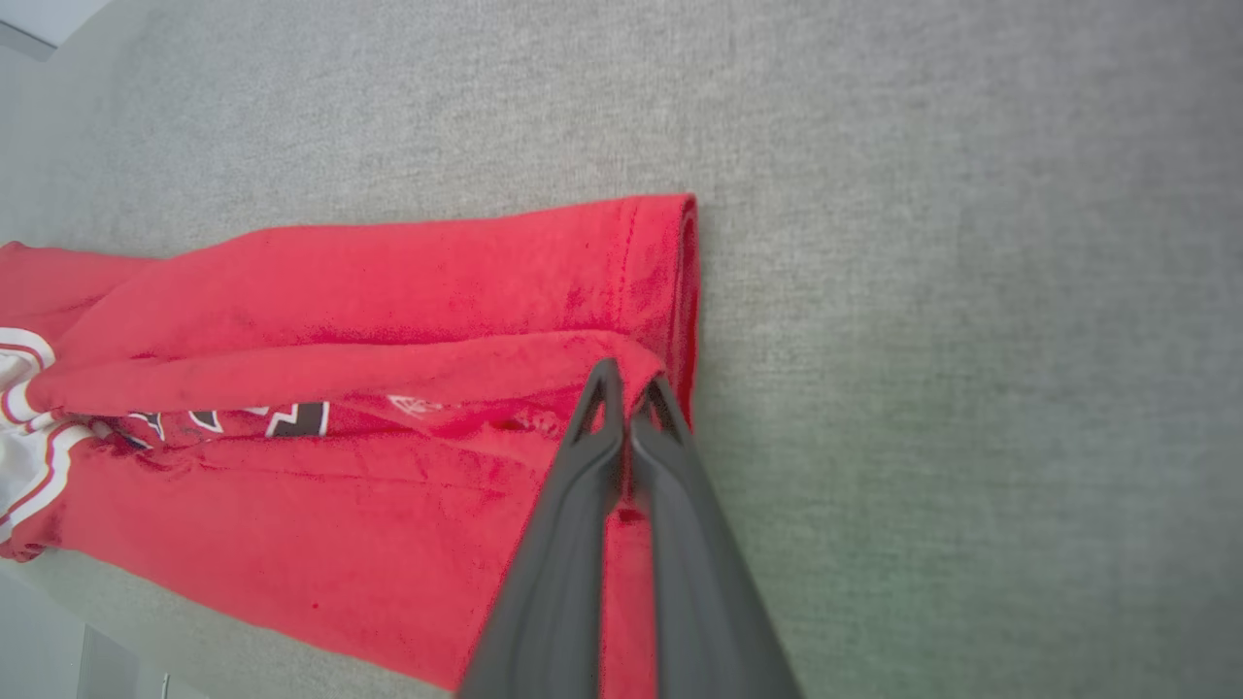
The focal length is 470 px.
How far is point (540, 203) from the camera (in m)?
0.145
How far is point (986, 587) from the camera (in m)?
0.099
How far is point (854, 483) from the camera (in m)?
0.110
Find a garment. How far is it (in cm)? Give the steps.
Pixel: (291, 391)
Edges: (336, 226), (368, 659)
Size in pixels = sqrt((368 - 336)^2 + (659 - 226)^2) = 434 px
True size: about 14.3 cm
Distance from the camera = focal length * true size / size in pixels = 470 * 14.3 / 434 = 15.5 cm
